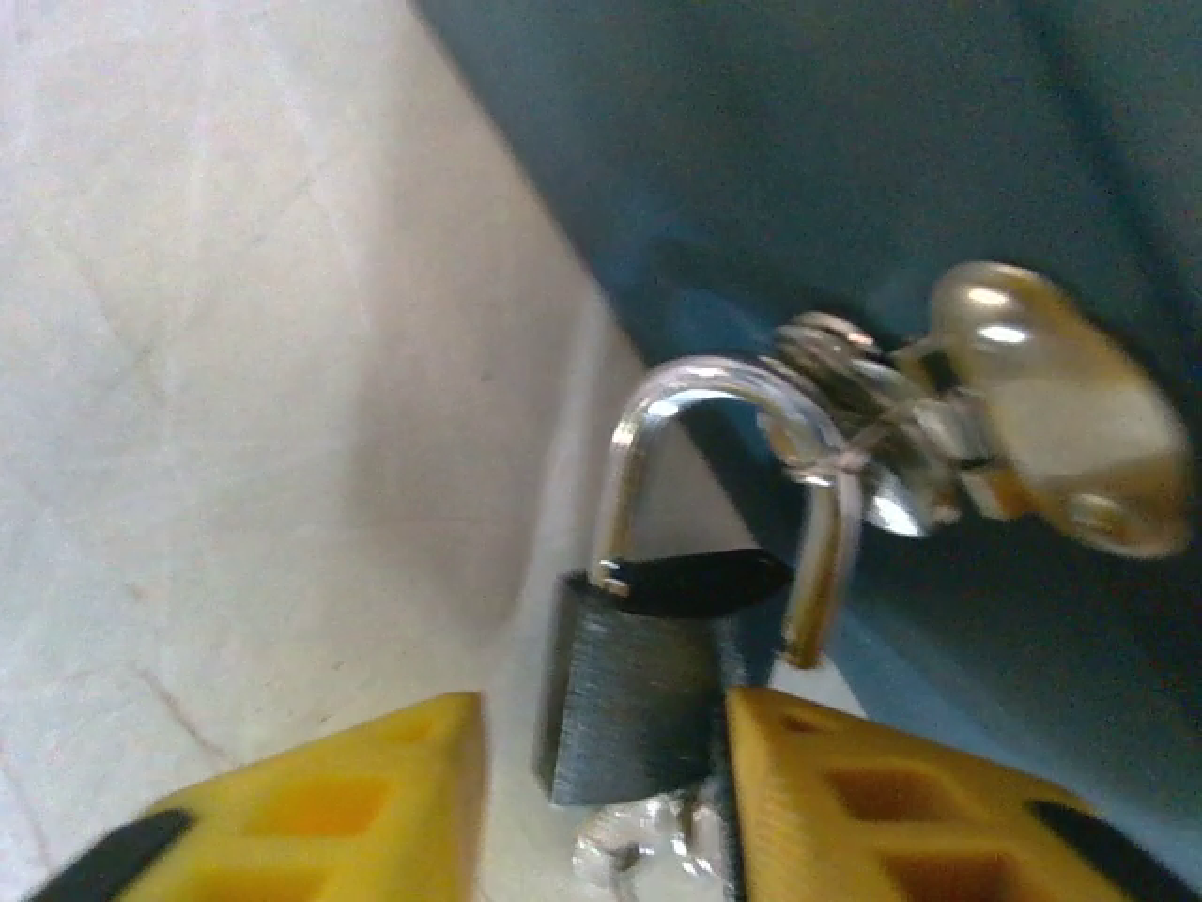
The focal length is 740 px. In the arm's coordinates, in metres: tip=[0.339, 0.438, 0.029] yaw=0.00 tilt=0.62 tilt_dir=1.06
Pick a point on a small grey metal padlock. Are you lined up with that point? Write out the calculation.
Small grey metal padlock: pixel (639, 707)
Going straight down, the gripper lands at: (603, 731)
Gap right in the image ≈ 0.002 m
Gap up in the image ≈ 0.004 m
Image right, in the arm's axes = (cos(yaw), sin(yaw)) = (cos(0.00), sin(0.00)) = (1.000, 0.000)
Image up, in the arm's axes = (-sin(yaw), cos(yaw)) = (0.000, 1.000)
Move = gap right × image right + gap up × image up = 0.002 × (1.000, 0.000) + 0.004 × (0.000, 1.000) = (0.002, 0.004) m
Target = tip + move = (0.339, 0.438) + (0.002, 0.004) = (0.341, 0.442) m
Distance to move = √(0.002² + 0.004²) = 0.004 m
Lined up (within 0.02 m)? 0.004 < 0.02, so yes
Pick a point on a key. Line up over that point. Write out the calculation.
Key: pixel (648, 839)
Going straight down, the gripper lands at: (603, 731)
Gap right in the image ≈ 0.011 m
Gap up in the image ≈ -0.020 m
Image right, in the arm's axes = (cos(yaw), sin(yaw)) = (cos(0.00), sin(0.00)) = (1.000, 0.000)
Image up, in the arm's axes = (-sin(yaw), cos(yaw)) = (0.000, 1.000)
Move = gap right × image right + gap up × image up = 0.011 × (1.000, 0.000) + (-0.020) × (0.000, 1.000) = (0.011, -0.020) m
Target = tip + move = (0.339, 0.438) + (0.011, -0.020) = (0.350, 0.418) m
Distance to move = √(0.011² + (-0.020)²) = 0.023 m
Lined up before the move (within 0.02 m)? 0.023 ≥ 0.02, so no
